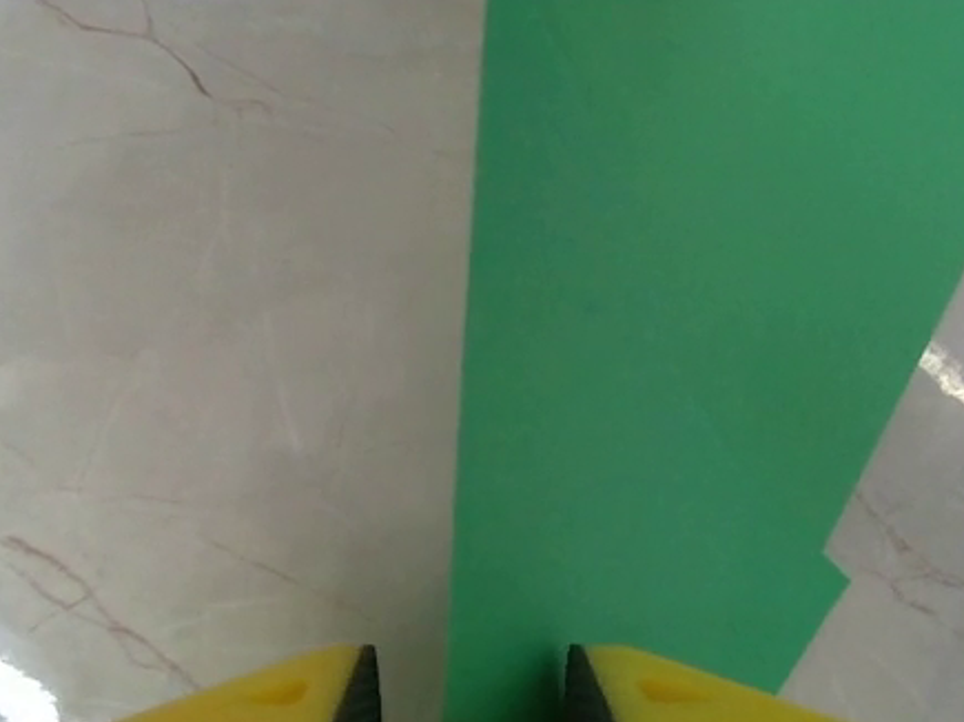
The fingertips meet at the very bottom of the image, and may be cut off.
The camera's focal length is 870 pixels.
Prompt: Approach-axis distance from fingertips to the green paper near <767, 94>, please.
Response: 2.5 in.

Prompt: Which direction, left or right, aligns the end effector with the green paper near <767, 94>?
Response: Right.

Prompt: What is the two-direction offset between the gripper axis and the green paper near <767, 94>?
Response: Right: 1.7 in and up: 2.0 in.

